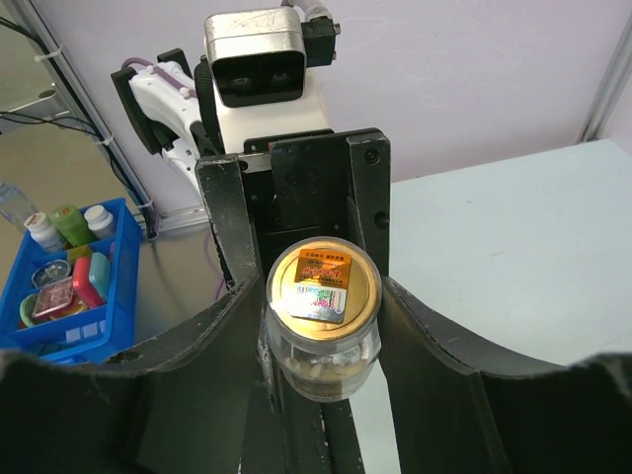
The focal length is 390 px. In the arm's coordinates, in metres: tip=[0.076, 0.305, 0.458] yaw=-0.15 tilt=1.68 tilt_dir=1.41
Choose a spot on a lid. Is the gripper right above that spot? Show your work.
Lid: pixel (323, 281)
Spot straight below the gripper: (317, 283)
Offset right in the picture: about 0.003 m
Offset up in the picture: about -0.010 m
Picture right, in the arm's axes = (cos(yaw), sin(yaw)) = (cos(-0.15), sin(-0.15)) = (0.989, -0.149)
Picture up, in the arm's axes = (-sin(yaw), cos(yaw)) = (0.149, 0.989)
Move = offset right * picture right + offset up * picture up = 0.003 * (0.989, -0.149) + (-0.010) * (0.149, 0.989) = (0.001, -0.010) m
New position = tip + move = (0.076, 0.305) + (0.001, -0.010) = (0.077, 0.295) m
Length of the move = sqrt(0.001^2 + (-0.010)^2) = 0.010 m
Lined up (within 0.02 m)? 0.010 < 0.02, so yes
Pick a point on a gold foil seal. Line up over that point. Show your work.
Gold foil seal: pixel (362, 285)
Spot straight below the gripper: (317, 283)
Offset right in the picture: about 0.017 m
Offset up in the picture: about -0.012 m
Picture right, in the arm's axes = (cos(yaw), sin(yaw)) = (cos(-0.15), sin(-0.15)) = (0.989, -0.149)
Picture up, in the arm's axes = (-sin(yaw), cos(yaw)) = (0.149, 0.989)
Move = offset right * picture right + offset up * picture up = 0.017 * (0.989, -0.149) + (-0.012) * (0.149, 0.989) = (0.015, -0.014) m
New position = tip + move = (0.076, 0.305) + (0.015, -0.014) = (0.091, 0.291) m
Length of the move = sqrt(0.015^2 + (-0.014)^2) = 0.021 m
Lined up to begin with (within 0.02 m)? 0.021 >= 0.02, so no
